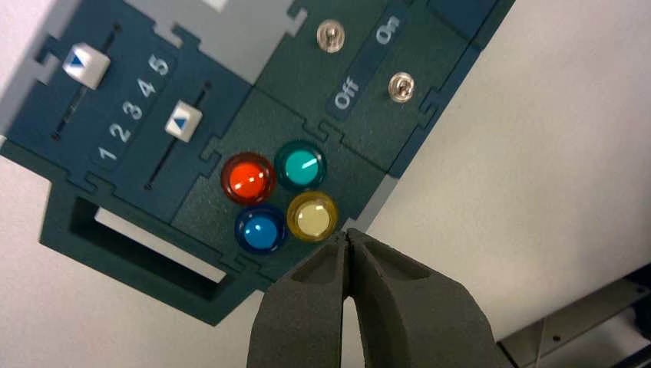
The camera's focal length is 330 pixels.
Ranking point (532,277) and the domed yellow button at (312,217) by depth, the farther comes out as point (532,277).
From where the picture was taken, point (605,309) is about 48 cm away.
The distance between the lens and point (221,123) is 20 cm.
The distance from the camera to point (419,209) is 32 cm.
